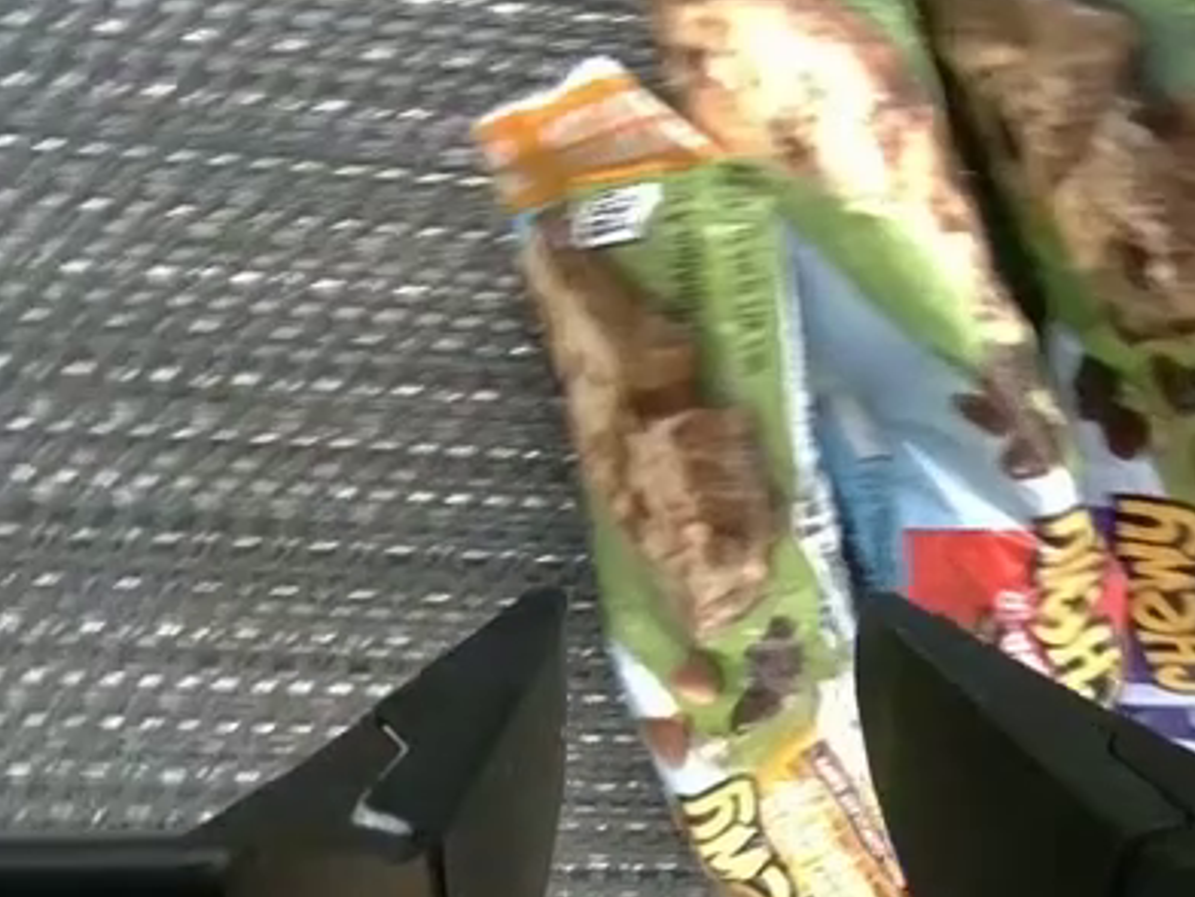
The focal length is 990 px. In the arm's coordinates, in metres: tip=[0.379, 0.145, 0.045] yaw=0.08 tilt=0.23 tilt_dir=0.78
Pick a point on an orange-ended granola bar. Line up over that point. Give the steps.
Orange-ended granola bar: pixel (693, 517)
Spot straight below the gripper: (700, 612)
Offset right in the picture ≈ -0.001 m
Offset up in the picture ≈ 0.012 m
Picture right, in the arm's axes = (cos(yaw), sin(yaw)) = (cos(0.08), sin(0.08)) = (0.997, 0.080)
Picture up, in the arm's axes = (-sin(yaw), cos(yaw)) = (-0.080, 0.997)
Move = offset right × picture right + offset up × picture up = -0.001 × (0.997, 0.080) + 0.012 × (-0.080, 0.997) = (-0.002, 0.012) m
Target = tip + move = (0.379, 0.145) + (-0.002, 0.012) = (0.377, 0.157) m
Distance to move = √((-0.002)² + 0.012²) = 0.012 m
Lined up to begin with (within 0.02 m)? 0.012 < 0.02, so yes
